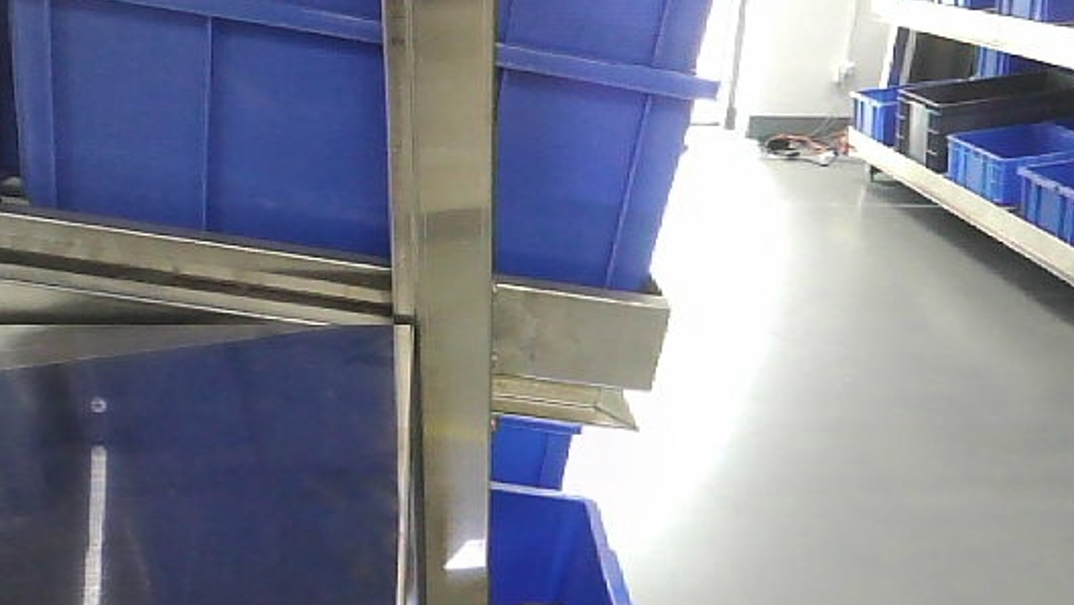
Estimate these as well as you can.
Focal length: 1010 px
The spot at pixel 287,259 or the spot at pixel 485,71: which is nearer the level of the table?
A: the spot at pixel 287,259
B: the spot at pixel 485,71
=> A
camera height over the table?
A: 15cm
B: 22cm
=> B
